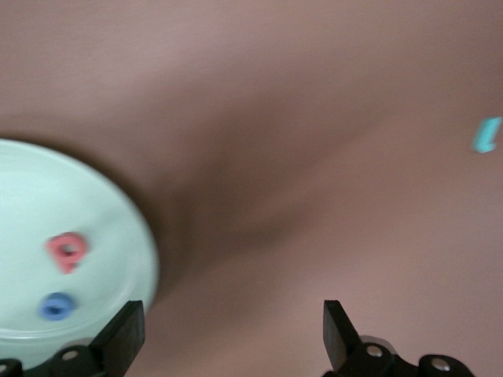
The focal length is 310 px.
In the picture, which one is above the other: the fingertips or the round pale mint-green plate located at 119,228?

In the picture, the round pale mint-green plate located at 119,228 is above the fingertips.

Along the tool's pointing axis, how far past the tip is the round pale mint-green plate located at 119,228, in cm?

Still 7.7cm.

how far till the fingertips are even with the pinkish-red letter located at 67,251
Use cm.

About 7.6cm, forward only.

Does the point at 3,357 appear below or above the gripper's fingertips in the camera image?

The point at 3,357 appears below the gripper's fingertips in the camera image.

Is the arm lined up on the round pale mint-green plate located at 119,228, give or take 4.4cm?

Nope.

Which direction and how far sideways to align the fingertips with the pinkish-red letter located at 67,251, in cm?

I'd say 13.8cm left.

